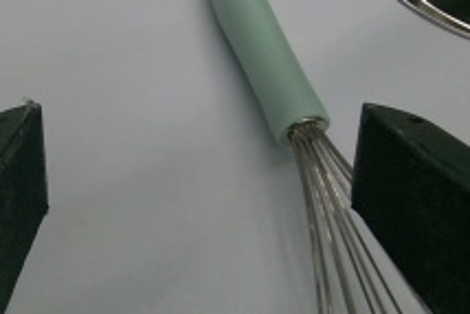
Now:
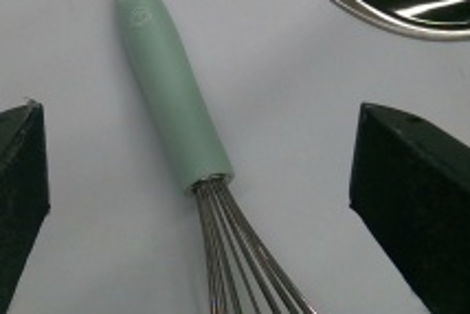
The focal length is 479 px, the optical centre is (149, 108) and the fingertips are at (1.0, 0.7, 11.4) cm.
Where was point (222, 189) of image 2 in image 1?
[319, 134]
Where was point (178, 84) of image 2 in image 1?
[270, 39]
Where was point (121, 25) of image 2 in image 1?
out of view
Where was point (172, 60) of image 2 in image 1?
[265, 20]
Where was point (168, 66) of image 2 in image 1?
[261, 25]
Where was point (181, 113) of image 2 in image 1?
[272, 62]
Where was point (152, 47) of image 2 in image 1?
[245, 8]
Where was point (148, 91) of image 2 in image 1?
[238, 47]
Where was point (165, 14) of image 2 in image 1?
out of view
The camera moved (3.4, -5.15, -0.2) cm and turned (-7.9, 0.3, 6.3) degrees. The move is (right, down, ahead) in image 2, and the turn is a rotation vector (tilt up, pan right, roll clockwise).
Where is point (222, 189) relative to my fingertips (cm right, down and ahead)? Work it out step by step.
In image 1: (319, 134)
Lens distortion: small
Without the rotation = (319, 134) rotated by (7.9, -0.3, -6.3) degrees = (315, 49)
Disparity in y = 49 − 189 = -140 px
Pixels from centre = 49 − 108 = -59 px
Depth = (focal length × move down − pixels from centre × move ahead) ÷ disparity = (479 × (-5.15) − (-59) × (-0.2)) ÷ (-140) = (-2466.85 − 11.8) ÷ (-140) = -2478.65 ÷ (-140) = 17.7 cm
Right of the camera = (x − centre x) × depth ÷ focal length = (222 − 149) × 17.7 ÷ 479 = 2.7 cm
Down from the camera = (y − centre y) × depth ÷ focal length = (189 − 108) × 17.7 ÷ 479 = 3.0 cm
Offset = (right, down, depth) − fingertips = (2.7, 3.0, 17.7) − (1.0, 0.7, 11.4) = (1.7, 2.3, 6.3) cm
If I closed now, would that point be between the fingertips? no
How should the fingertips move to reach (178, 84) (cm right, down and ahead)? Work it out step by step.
In image 1: (270, 39)
Lens distortion: small
Without the rotation = (270, 39) rotated by (7.9, -0.3, -6.3) degrees = (259, -43)
Disparity in y = -43 − 84 = -127 px
Pixels from centre = -43 − 108 = -151 px
Depth = (focal length × move down − pixels from centre × move ahead) ÷ disparity = (479 × (-5.15) − (-151) × (-0.2)) ÷ (-127) = (-2466.85 − 30.2) ÷ (-127) = -2497.05 ÷ (-127) = 19.7 cm
Right of the camera = (x − centre x) × depth ÷ focal length = (178 − 149) × 19.7 ÷ 479 = 1.2 cm
Down from the camera = (y − centre y) × depth ÷ focal length = (84 − 108) × 19.7 ÷ 479 = -1.0 cm
Offset = (right, down, depth) − fingertips = (1.2, -1.0, 19.7) − (1.0, 0.7, 11.4) = (0.2, -1.7, 8.3) cm
If I closed now, would that point be between the fingertips? no
